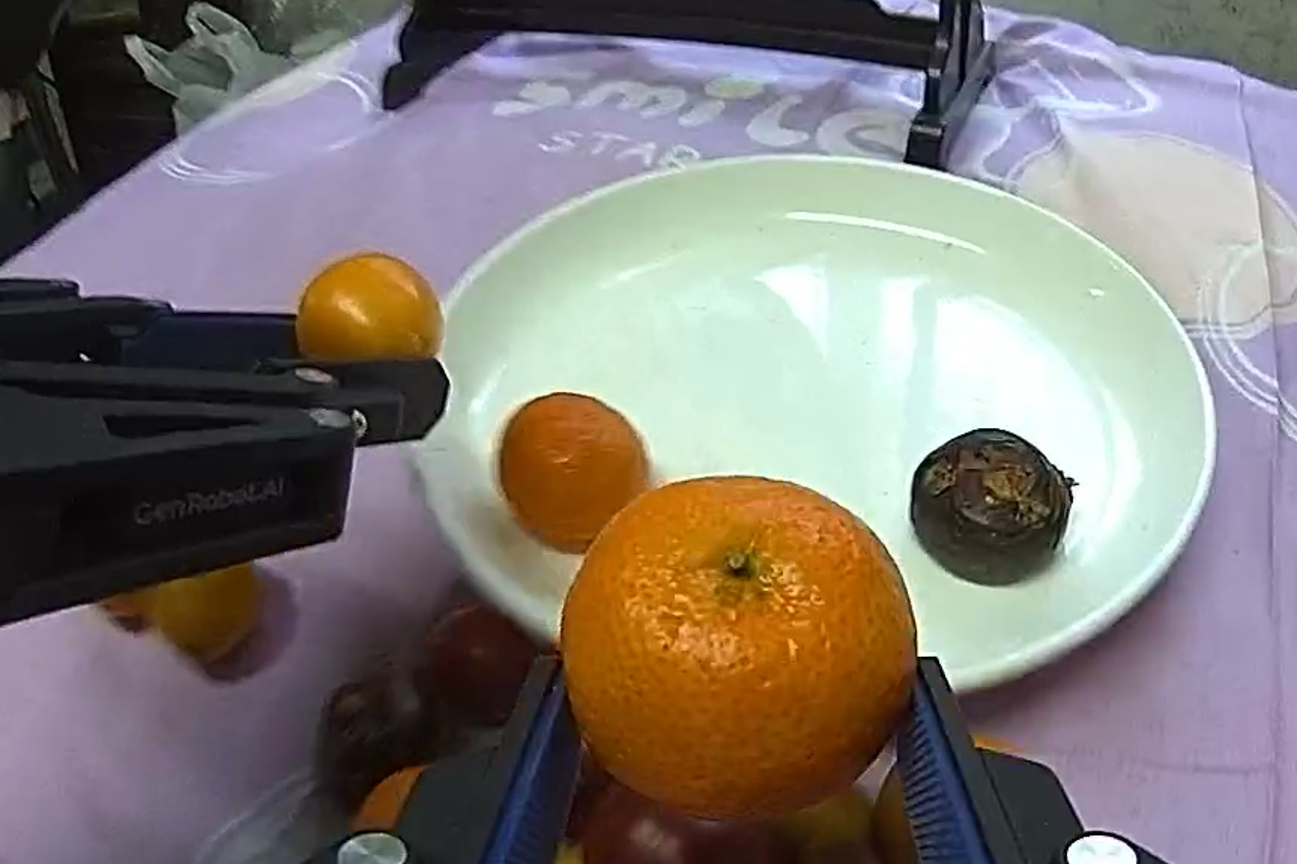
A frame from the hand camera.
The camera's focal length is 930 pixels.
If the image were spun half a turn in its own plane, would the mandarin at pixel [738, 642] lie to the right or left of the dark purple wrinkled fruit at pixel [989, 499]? right
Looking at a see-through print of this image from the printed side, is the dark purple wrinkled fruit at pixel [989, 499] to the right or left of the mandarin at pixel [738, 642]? right
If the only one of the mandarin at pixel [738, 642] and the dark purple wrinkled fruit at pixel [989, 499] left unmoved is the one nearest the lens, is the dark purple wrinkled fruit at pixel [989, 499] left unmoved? no
